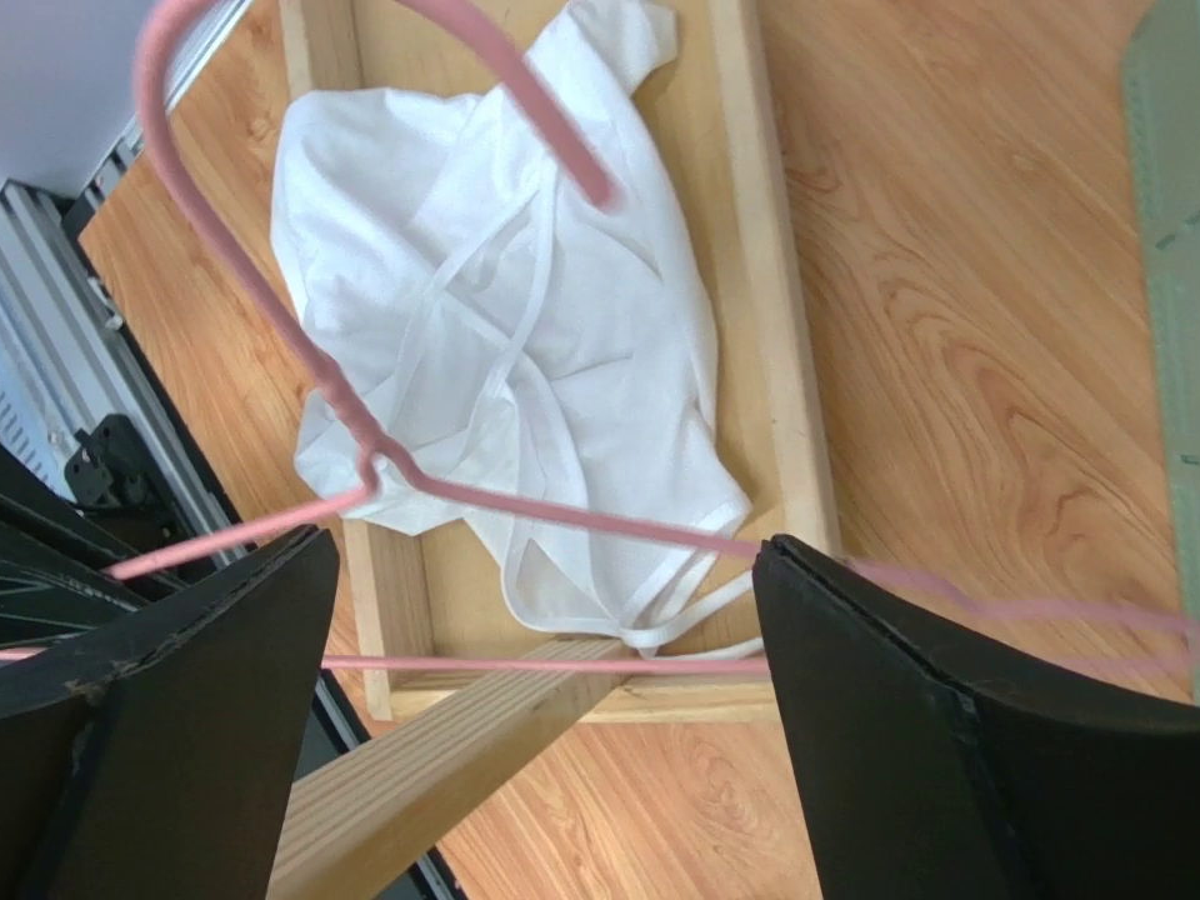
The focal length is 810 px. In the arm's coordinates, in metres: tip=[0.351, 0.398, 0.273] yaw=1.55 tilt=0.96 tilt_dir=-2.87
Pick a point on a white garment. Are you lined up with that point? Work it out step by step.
White garment: pixel (501, 304)
Going straight down, the gripper lands at: (742, 495)
Error right in the picture ≈ -0.120 m
Error up in the picture ≈ 0.097 m
Picture right, in the arm's axes = (cos(yaw), sin(yaw)) = (cos(1.55), sin(1.55)) = (0.021, 1.000)
Picture up, in the arm's axes = (-sin(yaw), cos(yaw)) = (-1.000, 0.021)
Move = error right × picture right + error up × picture up = -0.120 × (0.021, 1.000) + 0.097 × (-1.000, 0.021) = (-0.100, -0.118) m
Goal = tip + move = (0.351, 0.398) + (-0.100, -0.118) = (0.251, 0.280) m
Length of the move = √((-0.100)² + (-0.118)²) = 0.155 m
Lined up (within 0.02 m)? 0.155 ≥ 0.02, so no
